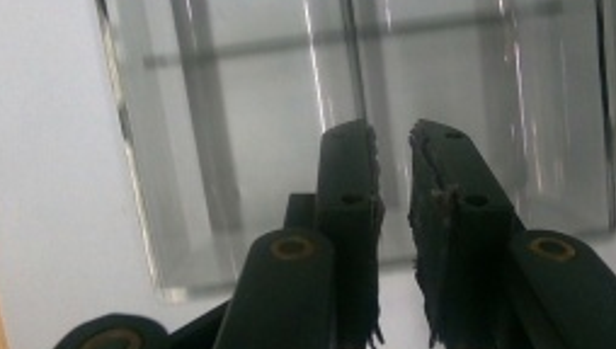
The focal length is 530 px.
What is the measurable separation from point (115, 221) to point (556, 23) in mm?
163

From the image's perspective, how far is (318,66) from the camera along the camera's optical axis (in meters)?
0.17

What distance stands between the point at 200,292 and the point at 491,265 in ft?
0.45

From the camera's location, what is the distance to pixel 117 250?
190mm

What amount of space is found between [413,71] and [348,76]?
0.071 ft

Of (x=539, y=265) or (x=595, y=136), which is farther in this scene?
(x=595, y=136)

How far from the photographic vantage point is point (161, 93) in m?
0.17

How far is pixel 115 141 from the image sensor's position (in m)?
0.18

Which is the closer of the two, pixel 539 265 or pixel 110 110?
pixel 539 265

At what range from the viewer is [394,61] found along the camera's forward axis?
169mm

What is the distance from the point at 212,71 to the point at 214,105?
0.01 meters

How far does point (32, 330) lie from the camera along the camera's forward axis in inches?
7.78

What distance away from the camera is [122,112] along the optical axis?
0.18m

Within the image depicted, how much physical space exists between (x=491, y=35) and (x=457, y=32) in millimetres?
11

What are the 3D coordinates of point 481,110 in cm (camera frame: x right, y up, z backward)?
(5.8, 2.1, -17.2)

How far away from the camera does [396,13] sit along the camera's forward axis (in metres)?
0.17

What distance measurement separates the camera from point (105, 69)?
6.91 inches

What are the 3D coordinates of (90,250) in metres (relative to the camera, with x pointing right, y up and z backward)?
(-0.075, -0.026, -0.190)

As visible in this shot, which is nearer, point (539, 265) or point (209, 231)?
point (539, 265)

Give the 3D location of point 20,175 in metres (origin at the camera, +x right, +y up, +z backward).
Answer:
(-0.097, 0.000, -0.185)

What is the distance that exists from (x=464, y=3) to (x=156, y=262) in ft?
0.45
